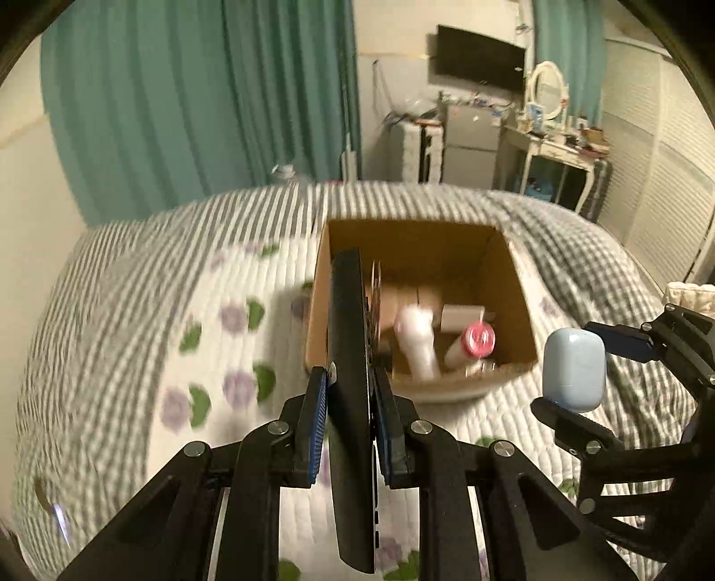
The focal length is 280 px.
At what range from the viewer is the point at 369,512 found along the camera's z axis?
8.0 centimetres

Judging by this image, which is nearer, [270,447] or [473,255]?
[270,447]

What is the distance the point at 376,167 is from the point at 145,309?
2108 mm

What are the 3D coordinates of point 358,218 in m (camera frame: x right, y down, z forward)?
(0.013, -0.103, 0.312)

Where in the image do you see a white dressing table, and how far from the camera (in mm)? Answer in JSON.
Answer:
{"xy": [550, 148], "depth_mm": 1295}

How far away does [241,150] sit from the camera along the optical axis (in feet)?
5.928

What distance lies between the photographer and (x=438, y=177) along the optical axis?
1646mm

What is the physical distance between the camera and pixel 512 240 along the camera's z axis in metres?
0.425

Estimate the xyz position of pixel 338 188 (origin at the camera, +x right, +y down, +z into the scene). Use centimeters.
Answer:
(-1.8, -25.3, 55.8)

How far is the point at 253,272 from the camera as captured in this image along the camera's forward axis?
1.330 feet

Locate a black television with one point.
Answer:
(481, 58)

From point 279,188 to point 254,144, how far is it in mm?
1740

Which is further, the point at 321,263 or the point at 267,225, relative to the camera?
the point at 267,225

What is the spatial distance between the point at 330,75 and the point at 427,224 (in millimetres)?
2020

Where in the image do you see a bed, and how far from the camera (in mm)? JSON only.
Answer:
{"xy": [134, 313], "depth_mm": 337}

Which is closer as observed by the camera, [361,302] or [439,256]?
[361,302]

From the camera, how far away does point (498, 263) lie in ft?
0.993

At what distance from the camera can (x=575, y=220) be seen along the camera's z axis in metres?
0.416

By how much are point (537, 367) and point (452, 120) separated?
170.8 cm

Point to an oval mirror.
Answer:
(546, 87)

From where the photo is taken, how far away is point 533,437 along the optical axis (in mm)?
243
